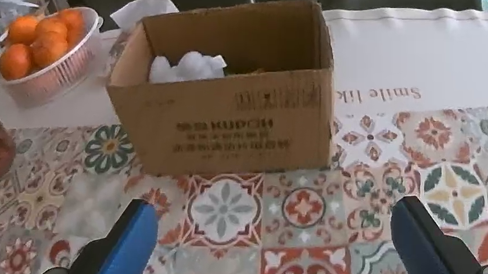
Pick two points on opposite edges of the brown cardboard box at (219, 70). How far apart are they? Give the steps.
True span ≈ 20.6 cm
Edges: (216, 8), (225, 172)
Span in pixels = √((225 − 216)² + (172 − 8)²) = 164 px
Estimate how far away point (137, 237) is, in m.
0.104
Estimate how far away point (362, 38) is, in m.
0.626
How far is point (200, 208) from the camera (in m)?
0.407
